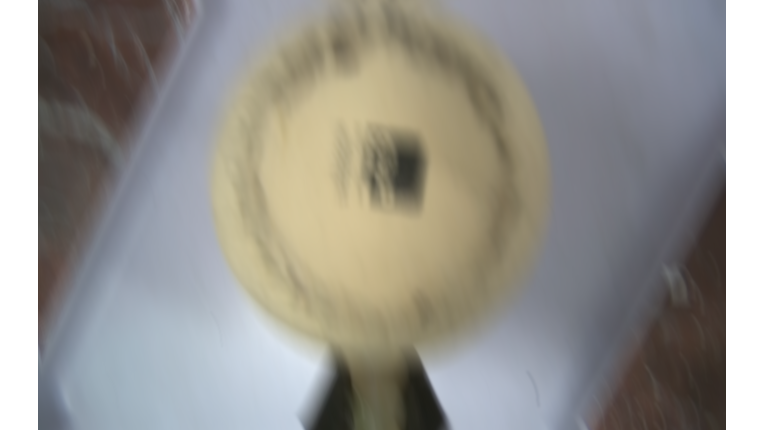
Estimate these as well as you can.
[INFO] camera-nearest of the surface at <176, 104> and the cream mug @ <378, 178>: the cream mug @ <378, 178>
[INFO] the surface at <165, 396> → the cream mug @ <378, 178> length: 18.0 centimetres
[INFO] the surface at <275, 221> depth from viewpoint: 5.0 centimetres
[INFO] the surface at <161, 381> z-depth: 13.7 centimetres
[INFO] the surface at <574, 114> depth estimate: 13.3 centimetres
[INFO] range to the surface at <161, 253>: 13.5 centimetres
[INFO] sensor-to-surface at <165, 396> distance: 13.8 centimetres
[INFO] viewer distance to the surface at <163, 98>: 12.3 centimetres
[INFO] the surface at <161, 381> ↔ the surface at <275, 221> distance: 15.9 centimetres
